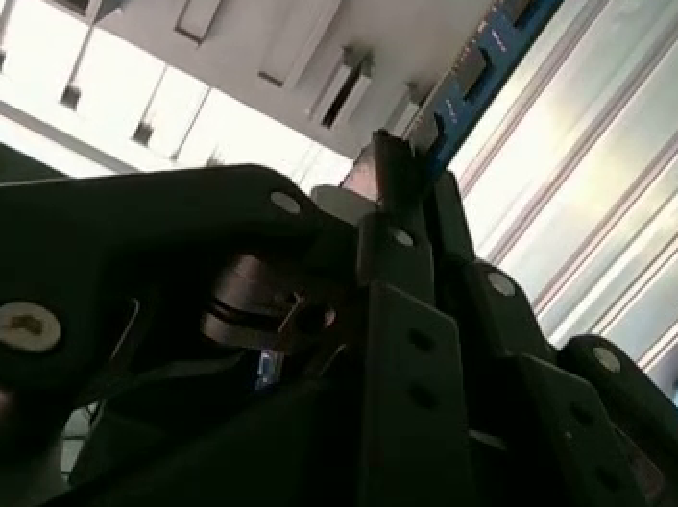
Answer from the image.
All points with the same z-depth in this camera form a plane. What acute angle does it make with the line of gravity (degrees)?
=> 59
